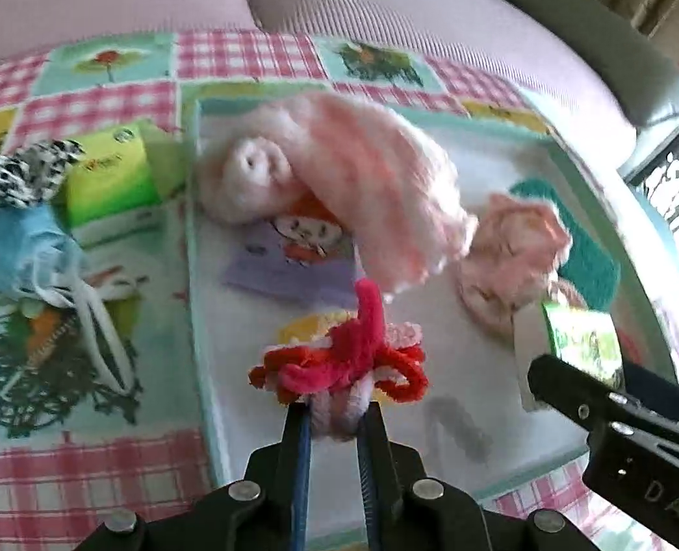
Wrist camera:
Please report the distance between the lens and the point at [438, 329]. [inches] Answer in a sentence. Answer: From where the picture was taken, the point at [438, 329] is about 8 in away.
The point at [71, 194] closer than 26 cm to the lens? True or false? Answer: true
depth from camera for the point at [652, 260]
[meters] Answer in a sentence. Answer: The depth of the point at [652, 260] is 0.31 m.
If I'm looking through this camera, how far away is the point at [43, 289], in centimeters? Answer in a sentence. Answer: The point at [43, 289] lies at roughly 15 cm from the camera.
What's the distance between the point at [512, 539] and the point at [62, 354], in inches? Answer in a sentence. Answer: The real-world distance between the point at [512, 539] and the point at [62, 354] is approximately 7 in.
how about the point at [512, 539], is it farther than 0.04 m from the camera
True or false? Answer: true
